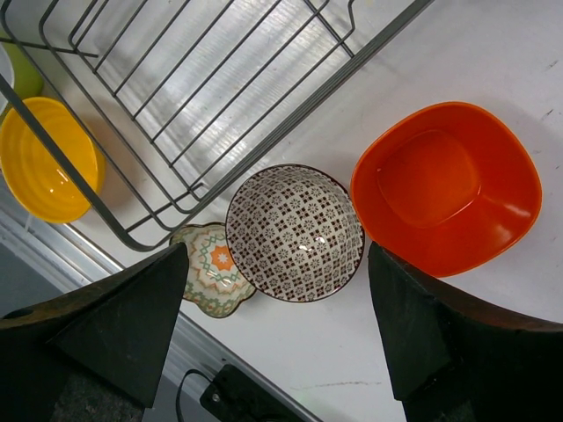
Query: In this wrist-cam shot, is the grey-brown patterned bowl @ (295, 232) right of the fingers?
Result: yes
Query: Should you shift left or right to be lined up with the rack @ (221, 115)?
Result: left
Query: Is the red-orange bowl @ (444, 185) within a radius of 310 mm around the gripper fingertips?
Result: yes
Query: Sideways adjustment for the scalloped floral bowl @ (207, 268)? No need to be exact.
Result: 83 mm to the left
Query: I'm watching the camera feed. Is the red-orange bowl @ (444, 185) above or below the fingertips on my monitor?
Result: above
